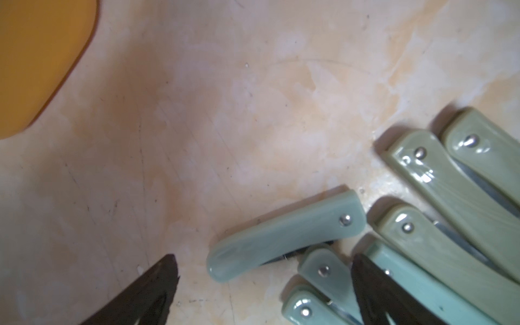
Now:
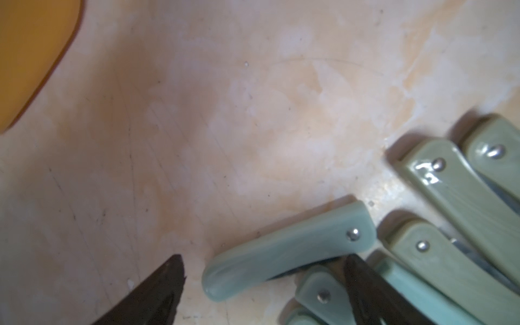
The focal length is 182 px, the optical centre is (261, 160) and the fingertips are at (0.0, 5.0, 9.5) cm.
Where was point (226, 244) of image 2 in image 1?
[229, 231]
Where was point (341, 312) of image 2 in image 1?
[341, 287]
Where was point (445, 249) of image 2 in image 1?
[428, 230]
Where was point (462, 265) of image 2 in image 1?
[443, 244]
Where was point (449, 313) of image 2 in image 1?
[432, 287]
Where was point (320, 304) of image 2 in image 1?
[321, 278]
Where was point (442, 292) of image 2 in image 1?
[424, 268]
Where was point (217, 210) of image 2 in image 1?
[221, 199]
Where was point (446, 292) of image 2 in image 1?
[428, 268]
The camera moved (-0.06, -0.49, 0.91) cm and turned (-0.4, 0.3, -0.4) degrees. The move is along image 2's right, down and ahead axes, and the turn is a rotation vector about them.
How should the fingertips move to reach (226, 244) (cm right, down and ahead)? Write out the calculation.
Match in image 1: (229, 231)
Lens distortion: small
Corrected for the turn = (229, 231) rotated by (0.4, -0.3, 0.4) degrees = (228, 229)
Parallax in y = 229 - 244 = -15 px
Pixels from centre = 229 - 160 = 69 px
Depth = (focal length * move down - pixels from centre * move ahead) / parallax = (182 * (-0.49) - 69 * 0.91) / (-15) = (-89.18 - 62.79) / (-15) = -151.97 / (-15) = 10.1 cm
Right of the camera: about -1.9 cm
Down from the camera: about 4.4 cm
Offset = (right, down, depth) - fingertips = (-1.9, 4.4, 10.1) - (0.0, 5.0, 9.5) = (-1.9, -0.6, 0.6) cm
If I closed now, would that point be between the fingertips? maybe
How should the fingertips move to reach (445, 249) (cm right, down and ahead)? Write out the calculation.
Match in image 1: (428, 230)
Lens distortion: small
Corrected for the turn = (428, 230) rotated by (0.4, -0.3, 0.4) degrees = (425, 229)
Parallax in x = 425 - 445 = -20 px
Pixels from centre = 425 - 261 = 164 px
Depth = (focal length * move right - pixels from centre * move ahead) / parallax = (182 * (-0.06) - 164 * 0.91) / (-20) = (-10.92 - 149.24) / (-20) = -160.16 / (-20) = 8.0 cm
Right of the camera: about 8.1 cm
Down from the camera: about 3.7 cm
Offset = (right, down, depth) - fingertips = (8.1, 3.7, 8.0) - (0.0, 5.0, 9.5) = (8.1, -1.3, -1.5) cm
If I closed now, would that point be between the fingertips? no
